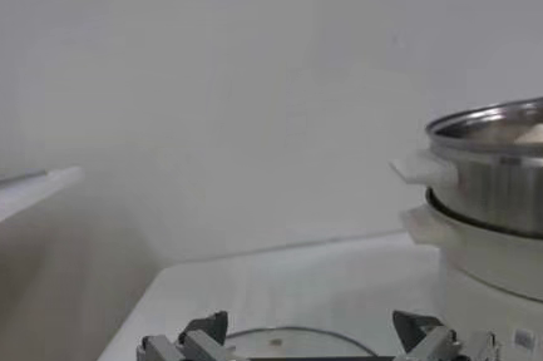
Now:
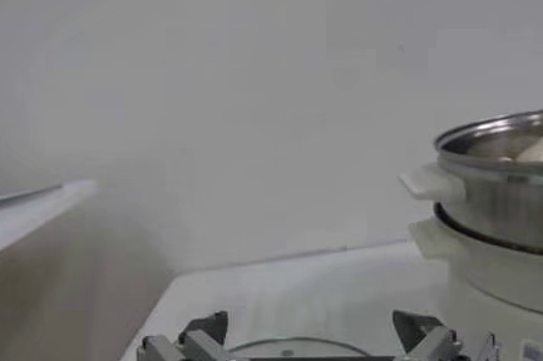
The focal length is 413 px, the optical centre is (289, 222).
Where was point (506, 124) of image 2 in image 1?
[498, 113]
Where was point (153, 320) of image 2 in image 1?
[141, 311]
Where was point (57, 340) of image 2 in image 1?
[43, 331]
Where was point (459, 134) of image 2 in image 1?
[451, 122]
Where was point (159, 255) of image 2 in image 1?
[148, 245]
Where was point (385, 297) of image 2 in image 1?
[376, 287]
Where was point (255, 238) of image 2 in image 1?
[245, 229]
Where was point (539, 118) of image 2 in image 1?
[532, 107]
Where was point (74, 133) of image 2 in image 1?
[60, 119]
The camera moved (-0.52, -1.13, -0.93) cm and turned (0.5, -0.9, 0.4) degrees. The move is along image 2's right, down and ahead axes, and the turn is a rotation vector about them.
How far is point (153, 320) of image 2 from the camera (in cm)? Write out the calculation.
In image 1: (141, 311)
Lens distortion: small
Corrected for the turn = (141, 311) rotated by (-0.5, 0.9, -0.4) degrees = (149, 315)
Disparity in y = 315 - 320 = -5 px, too small to triangulate
Depth: about 62.4 cm
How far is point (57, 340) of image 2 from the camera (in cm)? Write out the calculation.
In image 1: (43, 331)
Lens distortion: small
Corrected for the turn = (43, 331) rotated by (-0.5, 0.9, -0.4) degrees = (52, 336)
Disparity in x = 52 - 57 = -5 px, too small to triangulate
Depth: about 82.3 cm
